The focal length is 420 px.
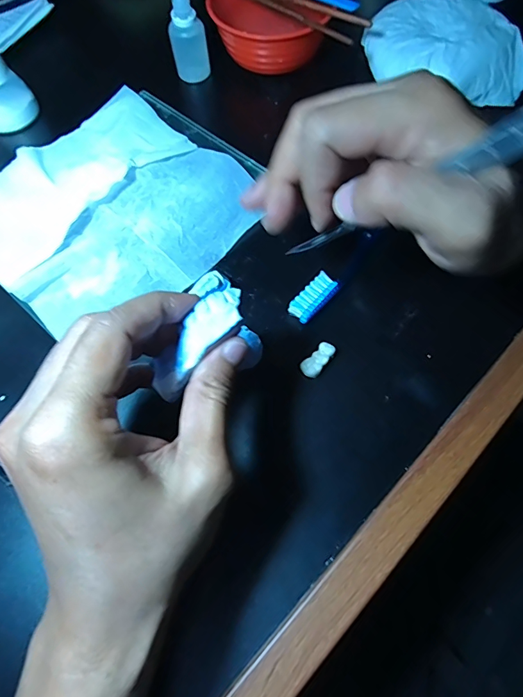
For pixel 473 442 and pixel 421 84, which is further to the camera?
pixel 473 442

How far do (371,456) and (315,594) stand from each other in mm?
78

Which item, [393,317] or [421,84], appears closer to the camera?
[421,84]

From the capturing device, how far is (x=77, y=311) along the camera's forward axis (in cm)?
27.5

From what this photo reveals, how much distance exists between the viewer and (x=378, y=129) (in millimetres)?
155

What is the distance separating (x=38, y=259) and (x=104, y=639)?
8.99 inches

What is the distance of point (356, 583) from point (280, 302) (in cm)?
17.0

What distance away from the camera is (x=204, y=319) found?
188 mm

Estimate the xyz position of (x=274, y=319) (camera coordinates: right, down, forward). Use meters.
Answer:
(0.009, -0.021, 0.282)

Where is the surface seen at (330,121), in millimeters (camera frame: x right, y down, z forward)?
(27, -90, 158)

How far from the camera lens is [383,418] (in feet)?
0.842

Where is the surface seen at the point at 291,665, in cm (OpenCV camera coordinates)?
(1.5, 15.4, 21.3)

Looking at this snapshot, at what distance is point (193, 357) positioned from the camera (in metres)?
0.188

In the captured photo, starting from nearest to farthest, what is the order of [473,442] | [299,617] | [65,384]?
1. [65,384]
2. [299,617]
3. [473,442]

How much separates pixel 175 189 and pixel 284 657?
293 millimetres

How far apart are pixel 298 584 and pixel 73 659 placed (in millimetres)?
116

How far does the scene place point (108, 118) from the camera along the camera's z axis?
1.071ft

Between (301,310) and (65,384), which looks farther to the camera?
(301,310)

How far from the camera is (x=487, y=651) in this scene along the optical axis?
1.213ft

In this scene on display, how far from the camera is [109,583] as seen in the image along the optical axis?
15.1 cm

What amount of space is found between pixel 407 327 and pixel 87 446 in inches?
8.36

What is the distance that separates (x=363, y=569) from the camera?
0.739 feet

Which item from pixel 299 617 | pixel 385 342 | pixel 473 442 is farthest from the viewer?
pixel 385 342
